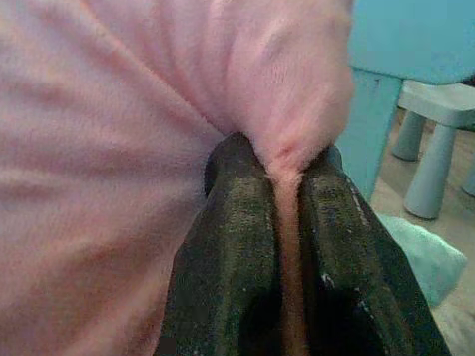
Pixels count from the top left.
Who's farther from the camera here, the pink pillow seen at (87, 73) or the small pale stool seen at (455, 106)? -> the small pale stool
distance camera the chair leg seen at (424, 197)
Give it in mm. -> 1008 mm
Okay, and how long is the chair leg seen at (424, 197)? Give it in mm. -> 235 mm
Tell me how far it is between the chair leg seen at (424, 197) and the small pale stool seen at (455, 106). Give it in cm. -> 23.8 cm
